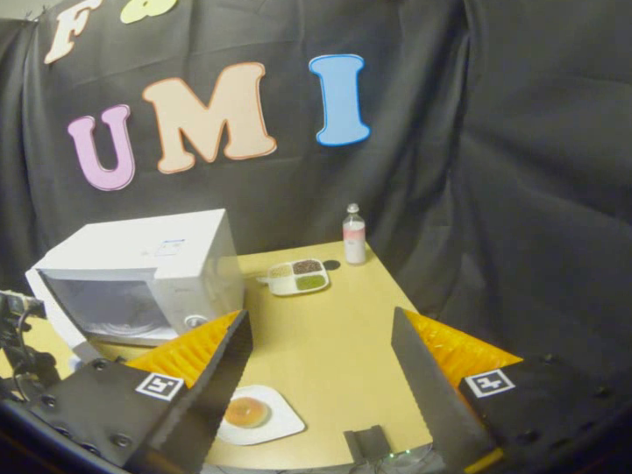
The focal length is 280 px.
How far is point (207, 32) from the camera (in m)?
0.653
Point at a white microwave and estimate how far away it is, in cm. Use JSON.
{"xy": [145, 261], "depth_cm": 40.3}
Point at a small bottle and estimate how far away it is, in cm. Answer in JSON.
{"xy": [354, 235], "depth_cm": 74.4}
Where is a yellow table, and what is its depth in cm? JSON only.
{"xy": [330, 366], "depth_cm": 42.4}
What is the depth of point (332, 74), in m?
0.749
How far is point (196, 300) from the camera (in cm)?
38.0
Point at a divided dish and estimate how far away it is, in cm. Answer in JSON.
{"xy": [299, 277], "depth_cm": 72.8}
